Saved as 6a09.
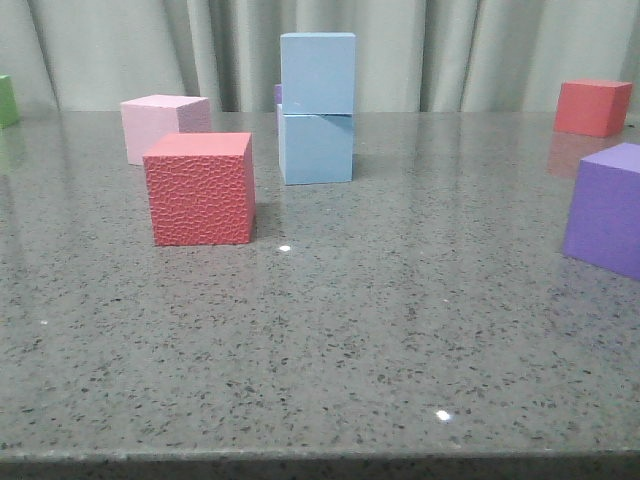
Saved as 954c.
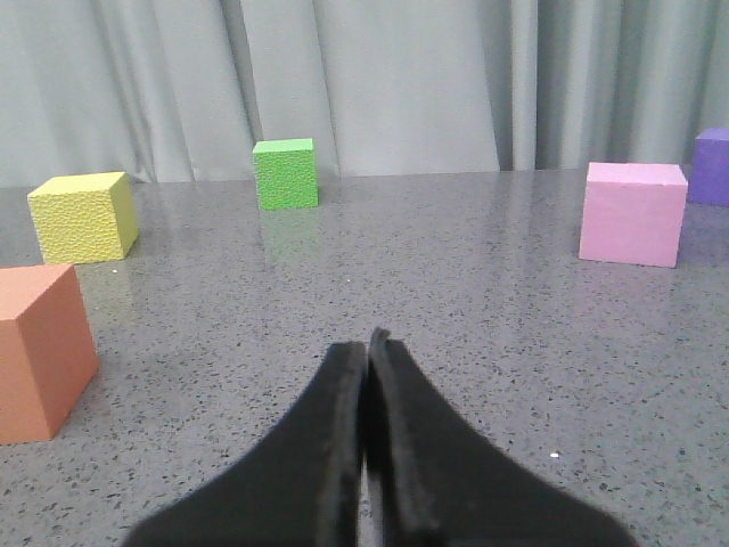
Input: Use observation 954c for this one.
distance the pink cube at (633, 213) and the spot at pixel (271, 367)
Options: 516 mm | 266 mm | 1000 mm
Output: 266 mm
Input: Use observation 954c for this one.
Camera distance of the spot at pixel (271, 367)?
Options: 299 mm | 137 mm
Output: 299 mm
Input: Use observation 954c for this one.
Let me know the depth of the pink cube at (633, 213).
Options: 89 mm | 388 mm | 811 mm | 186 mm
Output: 388 mm
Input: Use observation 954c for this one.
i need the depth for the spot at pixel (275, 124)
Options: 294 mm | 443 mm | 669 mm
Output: 669 mm
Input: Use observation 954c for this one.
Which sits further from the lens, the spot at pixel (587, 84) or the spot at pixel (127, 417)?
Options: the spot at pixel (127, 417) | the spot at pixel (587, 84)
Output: the spot at pixel (587, 84)
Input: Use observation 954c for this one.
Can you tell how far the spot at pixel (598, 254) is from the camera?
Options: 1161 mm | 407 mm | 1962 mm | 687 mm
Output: 407 mm
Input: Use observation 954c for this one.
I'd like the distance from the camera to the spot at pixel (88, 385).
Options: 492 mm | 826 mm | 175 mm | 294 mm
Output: 294 mm
